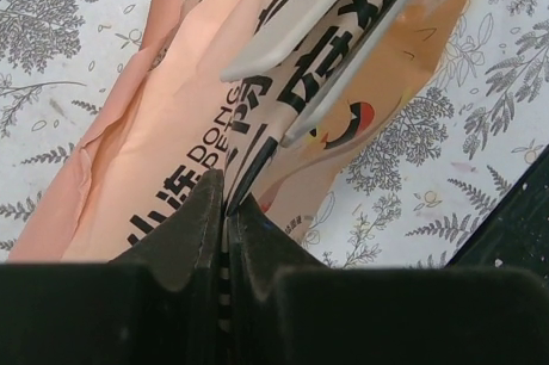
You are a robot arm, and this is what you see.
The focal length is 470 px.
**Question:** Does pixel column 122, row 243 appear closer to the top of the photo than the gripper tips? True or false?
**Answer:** False.

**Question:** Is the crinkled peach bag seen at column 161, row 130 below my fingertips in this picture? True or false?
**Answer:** False.

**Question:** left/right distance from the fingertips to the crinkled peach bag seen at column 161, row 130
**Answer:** Maybe 2.2 cm left.

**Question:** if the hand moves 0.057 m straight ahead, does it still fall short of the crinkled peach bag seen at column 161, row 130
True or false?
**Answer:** false

